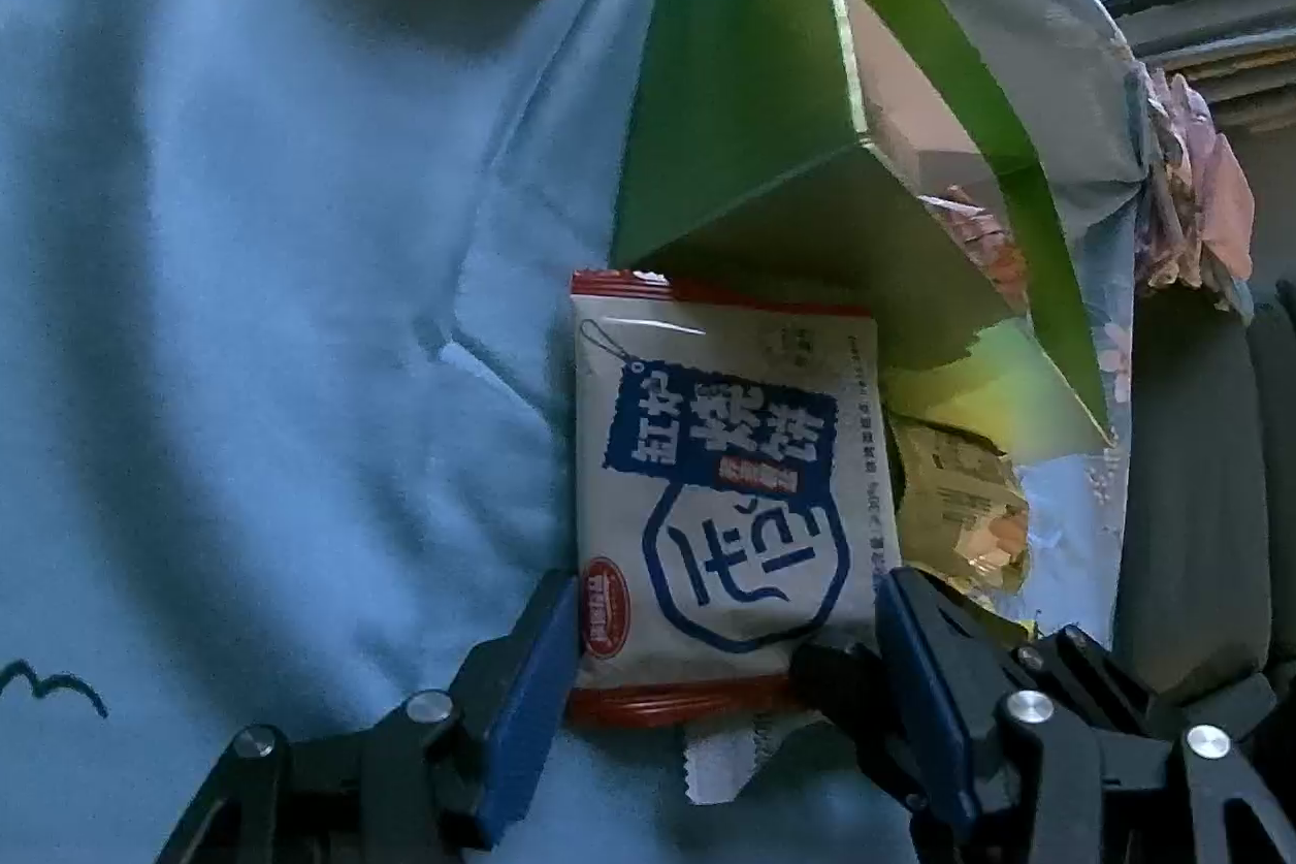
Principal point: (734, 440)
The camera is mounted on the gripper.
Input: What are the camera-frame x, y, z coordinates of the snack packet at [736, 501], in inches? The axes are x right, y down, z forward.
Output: 0.0, 0.6, 5.3
